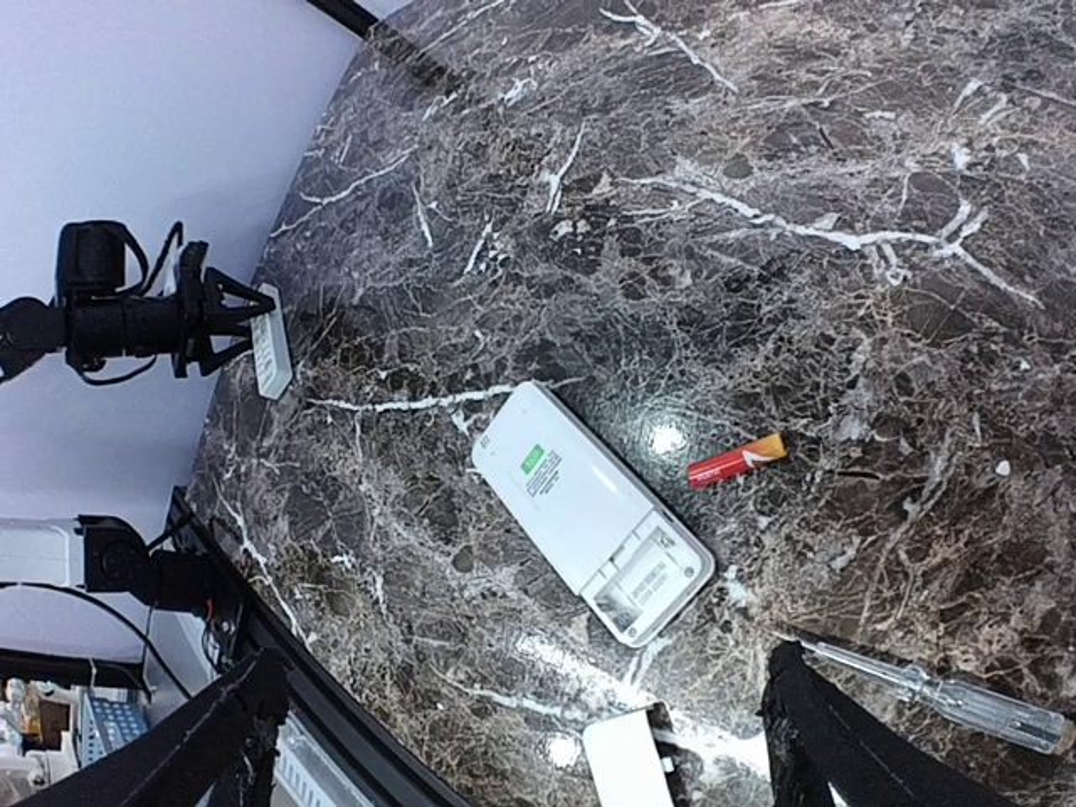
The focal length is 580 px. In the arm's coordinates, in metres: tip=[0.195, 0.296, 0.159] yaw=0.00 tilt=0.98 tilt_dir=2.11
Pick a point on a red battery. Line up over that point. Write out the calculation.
Red battery: at (767, 449)
Spot straight below the gripper: (757, 635)
Offset right in the image ≈ 0.013 m
Offset up in the image ≈ 0.073 m
Image right, in the arm's axes = (cos(yaw), sin(yaw)) = (cos(0.00), sin(0.00)) = (1.000, 0.000)
Image up, in the arm's axes = (-sin(yaw), cos(yaw)) = (0.000, 1.000)
Move = offset right * image right + offset up * image up = 0.013 * (1.000, 0.000) + 0.073 * (0.000, 1.000) = (0.013, 0.073) m
New position = tip + move = (0.195, 0.296) + (0.013, 0.073) = (0.208, 0.369) m
Distance to move = sqrt(0.013^2 + 0.073^2) = 0.074 m
Lined up to begin with (within 0.02 m)? 0.074 >= 0.02, so no
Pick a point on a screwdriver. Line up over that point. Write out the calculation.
Screwdriver: at (972, 706)
Spot straight below the gripper: (757, 635)
Offset right in the image ≈ 0.086 m
Offset up in the image ≈ -0.037 m
Image right, in the arm's axes = (cos(yaw), sin(yaw)) = (cos(0.00), sin(0.00)) = (1.000, 0.000)
Image up, in the arm's axes = (-sin(yaw), cos(yaw)) = (0.000, 1.000)
Move = offset right * image right + offset up * image up = 0.086 * (1.000, 0.000) + (-0.037) * (0.000, 1.000) = (0.086, -0.037) m
New position = tip + move = (0.195, 0.296) + (0.086, -0.037) = (0.281, 0.259) m
Distance to move = sqrt(0.086^2 + (-0.037)^2) = 0.094 m
Lined up to begin with (within 0.02 m)? 0.094 >= 0.02, so no
